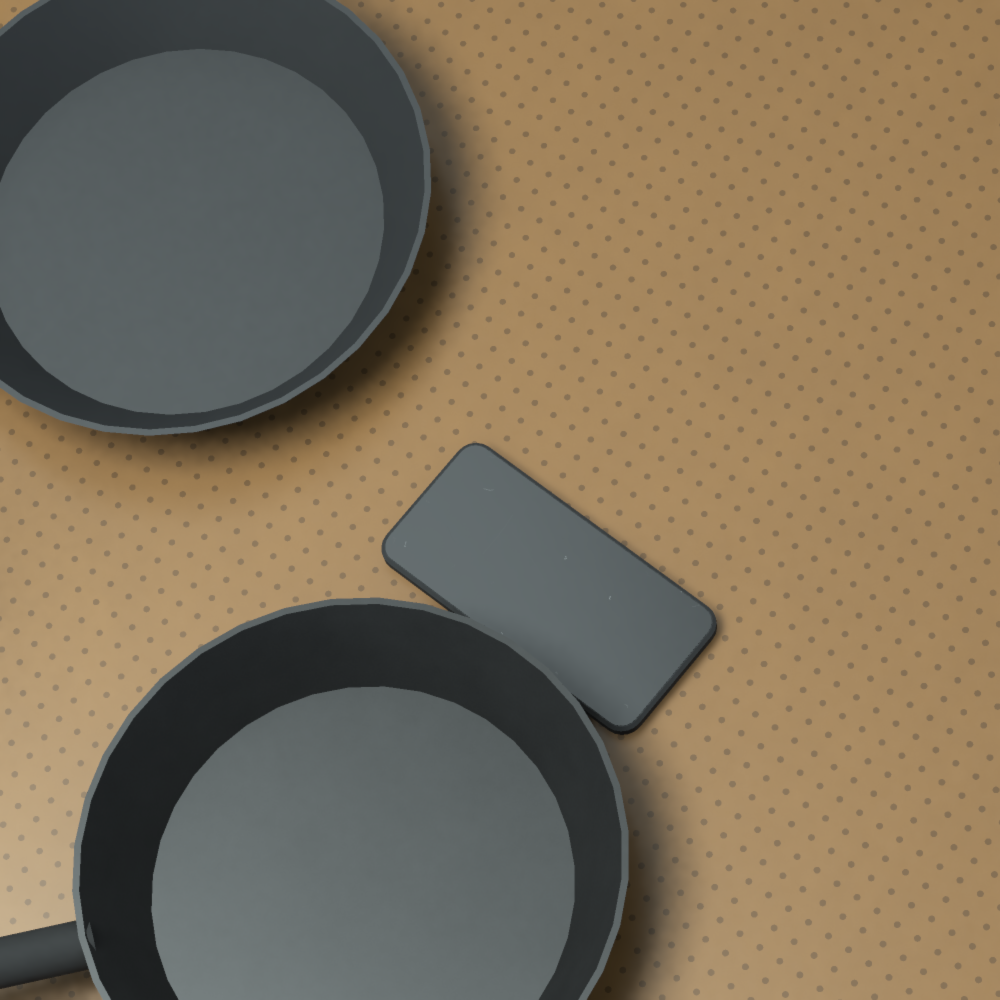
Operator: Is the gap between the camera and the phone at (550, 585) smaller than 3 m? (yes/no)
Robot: yes
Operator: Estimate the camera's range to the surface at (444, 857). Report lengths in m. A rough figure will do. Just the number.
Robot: 2.0
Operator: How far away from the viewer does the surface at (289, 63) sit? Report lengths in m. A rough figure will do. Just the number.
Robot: 2.1
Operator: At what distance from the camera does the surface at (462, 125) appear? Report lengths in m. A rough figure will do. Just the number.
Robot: 2.1
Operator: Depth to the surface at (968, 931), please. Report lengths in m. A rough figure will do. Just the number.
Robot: 1.9
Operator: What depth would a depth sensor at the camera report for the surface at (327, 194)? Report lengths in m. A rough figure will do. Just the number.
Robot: 2.1
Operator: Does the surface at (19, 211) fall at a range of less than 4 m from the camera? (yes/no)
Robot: yes
